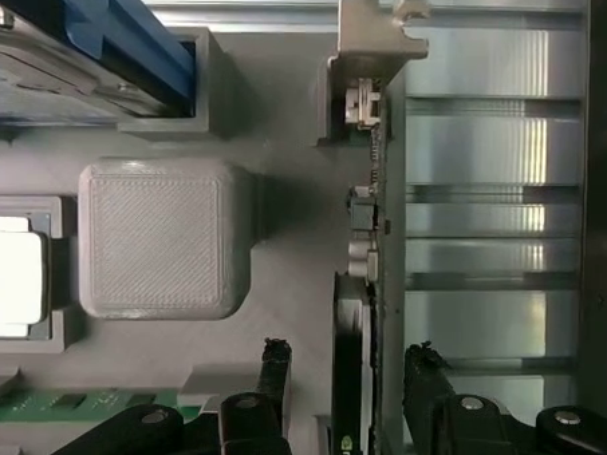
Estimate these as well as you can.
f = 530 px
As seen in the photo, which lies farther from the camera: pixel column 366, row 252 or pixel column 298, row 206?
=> Pixel column 298, row 206 is deeper.
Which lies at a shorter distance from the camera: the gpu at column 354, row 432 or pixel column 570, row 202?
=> Closer: the gpu at column 354, row 432
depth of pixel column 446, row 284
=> Looks like 240 millimetres.
